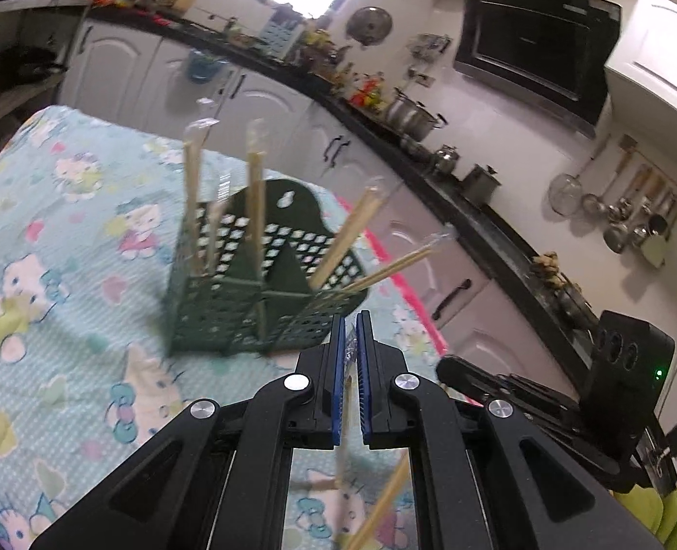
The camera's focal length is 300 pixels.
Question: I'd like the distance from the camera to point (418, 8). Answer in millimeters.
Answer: 1409

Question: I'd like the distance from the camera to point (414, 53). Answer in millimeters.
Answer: 1510

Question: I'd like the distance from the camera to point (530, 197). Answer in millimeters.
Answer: 990

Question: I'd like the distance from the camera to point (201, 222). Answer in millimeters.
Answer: 234

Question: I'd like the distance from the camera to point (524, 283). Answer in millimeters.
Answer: 502

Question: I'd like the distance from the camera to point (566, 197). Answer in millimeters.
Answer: 838

